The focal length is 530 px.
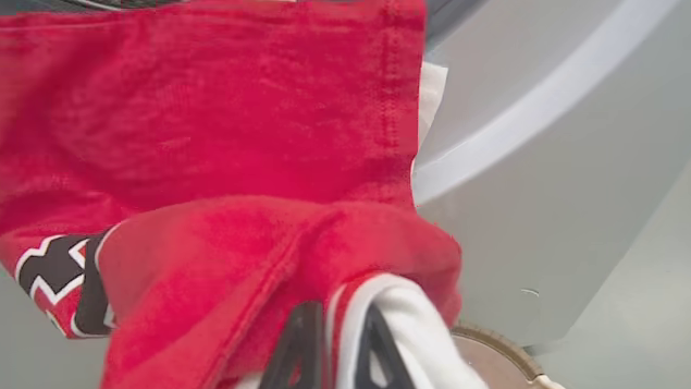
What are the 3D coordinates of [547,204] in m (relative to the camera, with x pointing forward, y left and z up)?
(0.309, -0.116, -0.006)

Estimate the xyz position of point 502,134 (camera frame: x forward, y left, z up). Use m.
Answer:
(0.277, -0.079, 0.029)

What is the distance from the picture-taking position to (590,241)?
1.151 feet

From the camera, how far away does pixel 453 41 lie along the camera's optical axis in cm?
24.3

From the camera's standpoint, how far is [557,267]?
14.45 inches

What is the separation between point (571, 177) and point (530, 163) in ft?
0.094

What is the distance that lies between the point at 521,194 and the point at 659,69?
0.285ft

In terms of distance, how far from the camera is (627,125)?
0.278 meters

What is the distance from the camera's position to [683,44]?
25.2 centimetres

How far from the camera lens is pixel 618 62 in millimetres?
258

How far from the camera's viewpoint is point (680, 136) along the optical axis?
0.289 m

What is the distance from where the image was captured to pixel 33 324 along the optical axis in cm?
28.9

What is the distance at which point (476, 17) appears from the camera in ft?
0.781

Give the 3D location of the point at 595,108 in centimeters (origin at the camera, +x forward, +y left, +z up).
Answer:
(27.1, -12.3, 4.2)
